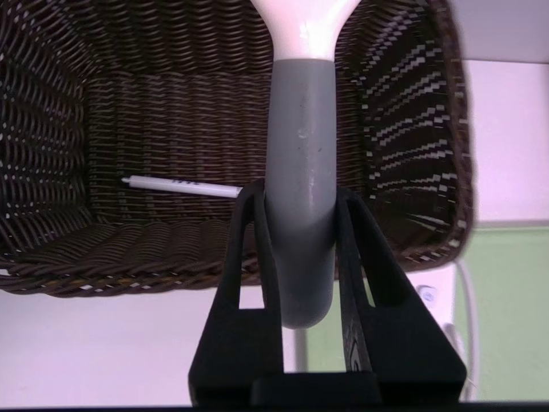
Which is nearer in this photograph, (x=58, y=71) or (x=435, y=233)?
(x=435, y=233)

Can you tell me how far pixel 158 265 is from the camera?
0.204 metres

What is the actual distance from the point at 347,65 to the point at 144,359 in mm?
298

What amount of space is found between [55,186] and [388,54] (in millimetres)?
267

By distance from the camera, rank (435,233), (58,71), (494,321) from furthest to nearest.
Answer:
(494,321) → (58,71) → (435,233)

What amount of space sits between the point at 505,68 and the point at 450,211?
23.8cm

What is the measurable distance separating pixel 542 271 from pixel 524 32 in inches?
8.56

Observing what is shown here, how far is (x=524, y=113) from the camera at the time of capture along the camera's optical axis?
14.68 inches

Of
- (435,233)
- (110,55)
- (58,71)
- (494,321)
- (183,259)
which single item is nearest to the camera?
(183,259)

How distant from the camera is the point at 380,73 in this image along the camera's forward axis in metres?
0.304

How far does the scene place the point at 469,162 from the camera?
0.239m

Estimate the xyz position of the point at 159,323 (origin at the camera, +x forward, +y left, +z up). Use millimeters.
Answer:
(290, 92, -93)

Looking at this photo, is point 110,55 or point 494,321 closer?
point 110,55

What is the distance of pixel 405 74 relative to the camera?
278mm

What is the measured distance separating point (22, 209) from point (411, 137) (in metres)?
0.267

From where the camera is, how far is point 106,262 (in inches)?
8.08

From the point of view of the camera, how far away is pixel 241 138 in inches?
12.34

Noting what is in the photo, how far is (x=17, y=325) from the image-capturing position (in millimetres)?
276

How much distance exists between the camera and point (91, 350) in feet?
0.920

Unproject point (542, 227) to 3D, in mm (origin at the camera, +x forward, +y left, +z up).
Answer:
(351, -257, -21)

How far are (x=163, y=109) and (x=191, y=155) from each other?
0.046m

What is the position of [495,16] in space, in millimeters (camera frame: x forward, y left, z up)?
(304, -183, 156)

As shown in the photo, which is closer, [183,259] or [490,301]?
[183,259]
